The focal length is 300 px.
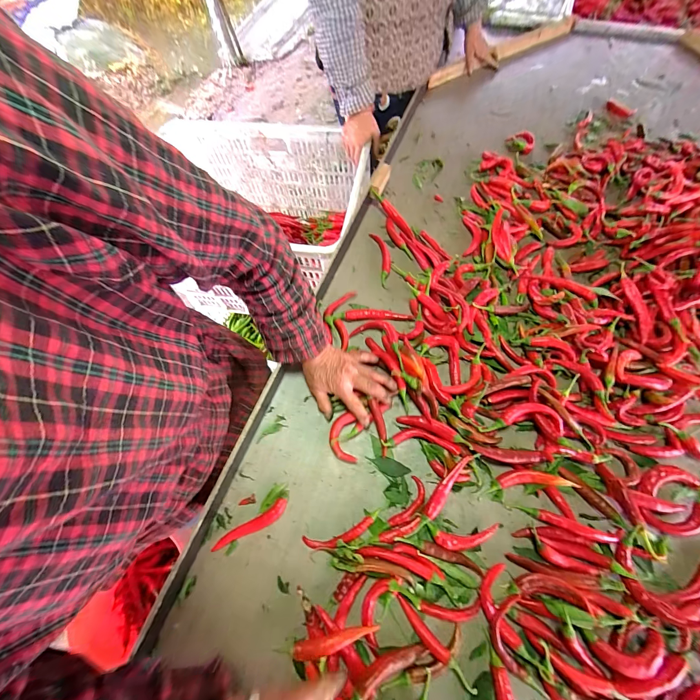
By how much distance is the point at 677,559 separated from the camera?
0.424 metres

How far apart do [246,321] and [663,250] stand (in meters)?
1.155

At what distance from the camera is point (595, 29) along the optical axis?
1.087 m

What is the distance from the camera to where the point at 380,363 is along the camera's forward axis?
52.9cm

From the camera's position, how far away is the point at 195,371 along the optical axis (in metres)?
0.302

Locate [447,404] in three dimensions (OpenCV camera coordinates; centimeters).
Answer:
(16.0, 9.0, 50.2)

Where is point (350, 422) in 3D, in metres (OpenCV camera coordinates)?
(0.002, 0.118, 0.499)

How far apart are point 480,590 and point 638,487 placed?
29.1cm

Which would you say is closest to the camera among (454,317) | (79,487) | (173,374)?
(79,487)

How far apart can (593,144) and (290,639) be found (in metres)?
1.240

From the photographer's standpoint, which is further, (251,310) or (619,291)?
(619,291)

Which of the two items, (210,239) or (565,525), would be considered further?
(565,525)

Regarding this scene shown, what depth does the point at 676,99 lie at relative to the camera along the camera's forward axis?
0.891 meters

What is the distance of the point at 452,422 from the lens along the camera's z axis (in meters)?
0.483

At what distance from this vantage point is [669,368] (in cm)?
51.8

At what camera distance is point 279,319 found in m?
0.436

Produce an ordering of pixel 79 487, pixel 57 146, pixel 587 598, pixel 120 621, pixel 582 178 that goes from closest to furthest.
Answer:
pixel 57 146
pixel 79 487
pixel 587 598
pixel 582 178
pixel 120 621

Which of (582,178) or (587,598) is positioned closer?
(587,598)

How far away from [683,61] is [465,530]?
5.298 ft

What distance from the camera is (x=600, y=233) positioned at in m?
0.660

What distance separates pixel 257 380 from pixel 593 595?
595 millimetres

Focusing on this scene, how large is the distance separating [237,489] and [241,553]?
0.083 meters

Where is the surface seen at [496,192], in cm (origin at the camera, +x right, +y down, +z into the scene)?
(35.1, -37.7, 72.6)
